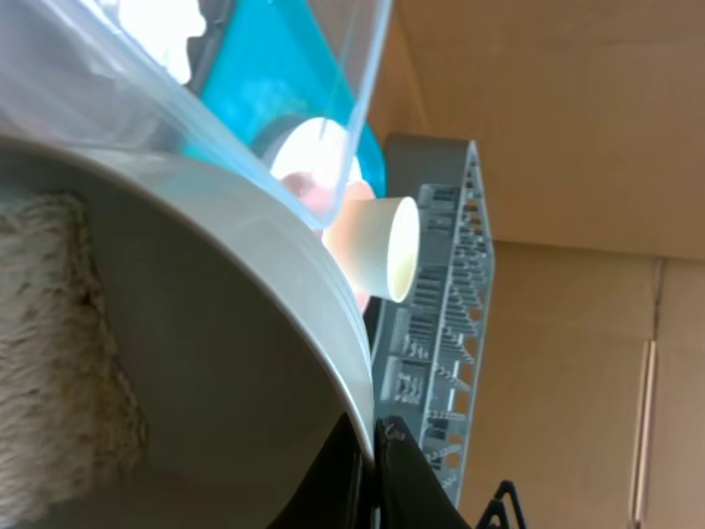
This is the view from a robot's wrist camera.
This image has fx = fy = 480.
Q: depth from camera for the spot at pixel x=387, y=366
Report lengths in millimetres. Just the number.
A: 507
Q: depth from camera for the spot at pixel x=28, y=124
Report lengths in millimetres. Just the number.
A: 185
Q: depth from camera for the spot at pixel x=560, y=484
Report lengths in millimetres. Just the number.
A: 1051
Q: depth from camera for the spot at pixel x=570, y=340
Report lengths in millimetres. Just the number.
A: 1129
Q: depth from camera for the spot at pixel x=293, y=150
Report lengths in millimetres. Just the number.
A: 344
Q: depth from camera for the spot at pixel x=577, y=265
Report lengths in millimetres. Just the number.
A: 1166
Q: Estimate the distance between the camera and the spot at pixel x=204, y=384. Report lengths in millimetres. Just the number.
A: 137
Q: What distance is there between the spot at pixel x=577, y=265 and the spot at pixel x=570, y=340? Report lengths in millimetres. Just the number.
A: 188
